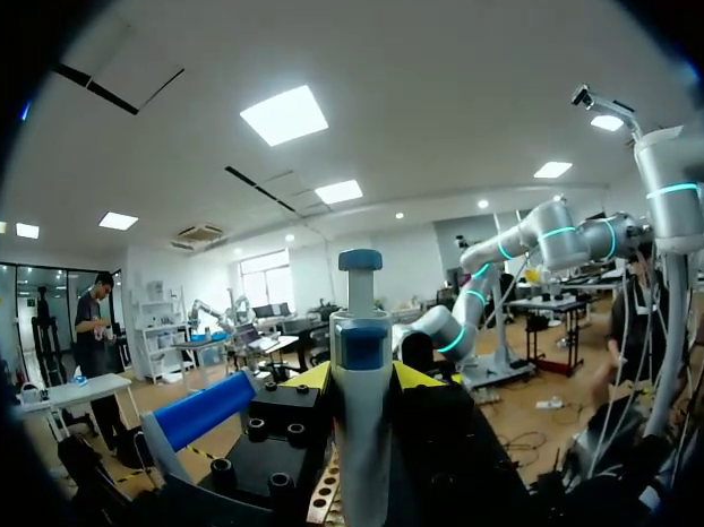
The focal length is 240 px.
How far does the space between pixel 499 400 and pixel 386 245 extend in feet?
14.238

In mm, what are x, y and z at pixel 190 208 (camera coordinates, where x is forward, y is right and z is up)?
(2785, -2280, 799)

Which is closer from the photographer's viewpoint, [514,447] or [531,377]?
[514,447]

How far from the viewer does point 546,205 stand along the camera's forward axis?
0.469 meters

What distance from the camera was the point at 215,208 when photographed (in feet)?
9.974

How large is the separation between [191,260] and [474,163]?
597.7cm

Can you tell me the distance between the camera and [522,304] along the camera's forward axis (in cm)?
210.9

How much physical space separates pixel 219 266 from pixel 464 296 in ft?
20.669

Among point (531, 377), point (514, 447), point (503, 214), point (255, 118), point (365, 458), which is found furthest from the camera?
point (503, 214)

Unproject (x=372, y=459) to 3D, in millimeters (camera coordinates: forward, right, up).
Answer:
(73, 8, -79)

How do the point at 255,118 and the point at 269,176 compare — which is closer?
the point at 255,118

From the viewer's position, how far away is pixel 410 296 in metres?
5.334

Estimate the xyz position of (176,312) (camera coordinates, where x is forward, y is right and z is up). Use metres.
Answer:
(3.905, -3.634, -0.958)

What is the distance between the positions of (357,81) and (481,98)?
1.167m

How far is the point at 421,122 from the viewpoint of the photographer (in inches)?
80.60

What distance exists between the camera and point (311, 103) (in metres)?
1.561

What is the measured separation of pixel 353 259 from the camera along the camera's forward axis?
90 millimetres

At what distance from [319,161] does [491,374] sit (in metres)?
2.973

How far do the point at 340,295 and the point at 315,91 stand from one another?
4562mm

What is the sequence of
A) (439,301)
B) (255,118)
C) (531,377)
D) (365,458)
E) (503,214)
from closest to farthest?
(365,458), (255,118), (531,377), (439,301), (503,214)

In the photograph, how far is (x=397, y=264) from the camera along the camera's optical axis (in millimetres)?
5478

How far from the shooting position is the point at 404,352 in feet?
1.480

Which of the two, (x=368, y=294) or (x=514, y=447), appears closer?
(x=368, y=294)
